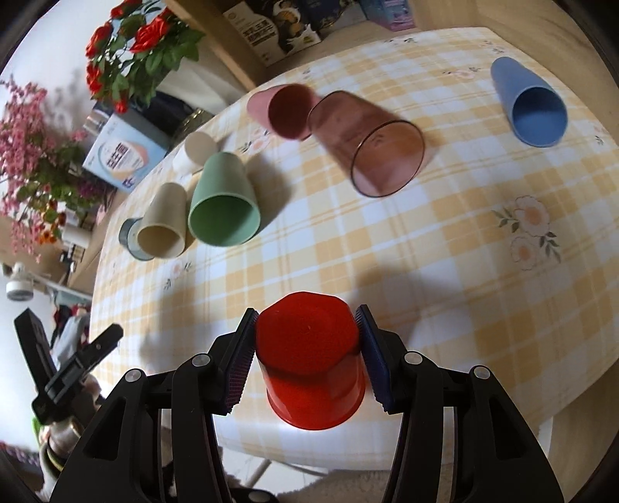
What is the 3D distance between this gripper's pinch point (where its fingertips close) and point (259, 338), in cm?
3.7

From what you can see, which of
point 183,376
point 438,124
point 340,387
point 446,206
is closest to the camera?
point 183,376

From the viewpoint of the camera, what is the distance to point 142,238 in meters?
0.270

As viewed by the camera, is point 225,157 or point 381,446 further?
point 225,157

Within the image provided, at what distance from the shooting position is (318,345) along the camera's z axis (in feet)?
0.306

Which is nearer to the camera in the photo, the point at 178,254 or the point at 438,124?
the point at 438,124

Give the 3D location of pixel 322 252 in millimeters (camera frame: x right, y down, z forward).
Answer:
(15, -4, 204)

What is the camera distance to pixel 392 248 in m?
0.175

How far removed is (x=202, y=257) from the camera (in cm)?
27.8

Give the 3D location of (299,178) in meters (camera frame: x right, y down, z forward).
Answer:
(-0.007, -0.084, 0.247)

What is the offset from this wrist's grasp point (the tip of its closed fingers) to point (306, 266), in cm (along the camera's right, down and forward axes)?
(0.0, -2.9, 7.8)

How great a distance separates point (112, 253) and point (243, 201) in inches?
20.46

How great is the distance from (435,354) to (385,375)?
94 mm

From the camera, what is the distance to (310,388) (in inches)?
3.57

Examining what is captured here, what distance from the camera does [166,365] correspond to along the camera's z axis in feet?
0.829

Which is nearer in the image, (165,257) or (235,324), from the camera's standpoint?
(235,324)

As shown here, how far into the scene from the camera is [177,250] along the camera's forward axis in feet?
1.012

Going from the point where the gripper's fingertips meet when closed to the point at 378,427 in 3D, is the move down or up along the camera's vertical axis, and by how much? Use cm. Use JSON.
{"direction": "down", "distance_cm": 8.5}

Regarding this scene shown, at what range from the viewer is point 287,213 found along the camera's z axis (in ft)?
0.778

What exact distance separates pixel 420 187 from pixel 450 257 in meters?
0.065

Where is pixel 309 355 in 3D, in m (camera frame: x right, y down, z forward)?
(0.002, 0.040, 0.091)

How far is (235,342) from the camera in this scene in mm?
86

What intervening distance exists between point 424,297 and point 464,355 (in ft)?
0.171

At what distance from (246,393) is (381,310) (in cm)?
14.2

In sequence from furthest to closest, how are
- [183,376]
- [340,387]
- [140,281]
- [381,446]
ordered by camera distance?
[140,281]
[381,446]
[340,387]
[183,376]

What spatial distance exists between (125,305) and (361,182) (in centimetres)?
46.0

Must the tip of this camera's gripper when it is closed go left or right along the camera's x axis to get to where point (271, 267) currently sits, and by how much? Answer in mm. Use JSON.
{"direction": "left", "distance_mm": 33}
